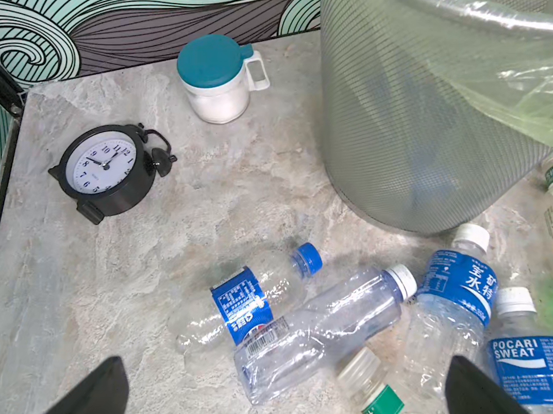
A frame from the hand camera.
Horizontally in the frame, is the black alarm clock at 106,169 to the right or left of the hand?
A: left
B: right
A
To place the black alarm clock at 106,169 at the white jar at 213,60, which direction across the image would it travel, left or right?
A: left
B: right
B
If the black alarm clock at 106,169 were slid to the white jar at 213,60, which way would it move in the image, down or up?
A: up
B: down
A
